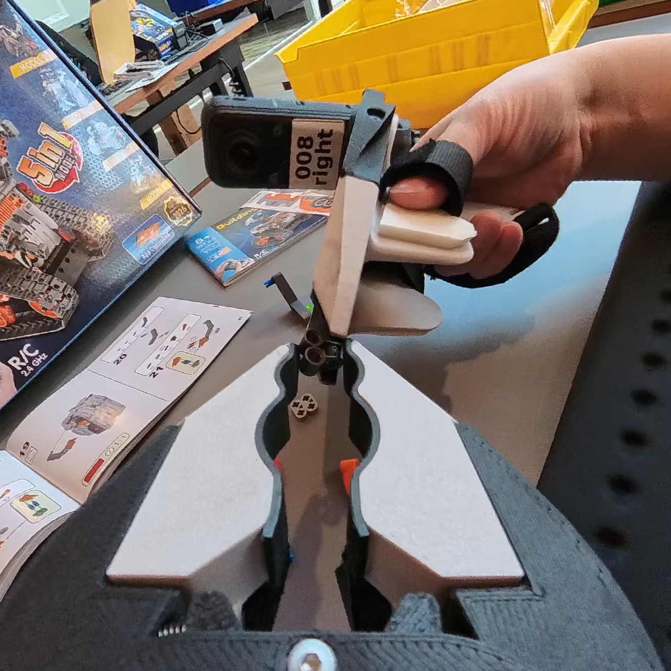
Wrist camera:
What's the camera's distance to the point at (58, 324)? Measure in inches. Tell me briefly.
Answer:
Close to 13.6 inches.
Is it the case that the point at (615, 606) lies farther from the camera than the point at (166, 50)? Write 1 for yes and 0 for no.
Answer:
0
Under 1 inch from the camera, the point at (395, 542)? Write 1 for yes and 0 for no.
Answer:
0
Camera distance of the point at (610, 543)? Measure in inches. Answer in a sentence.
Answer:
It's 5.4 inches away.
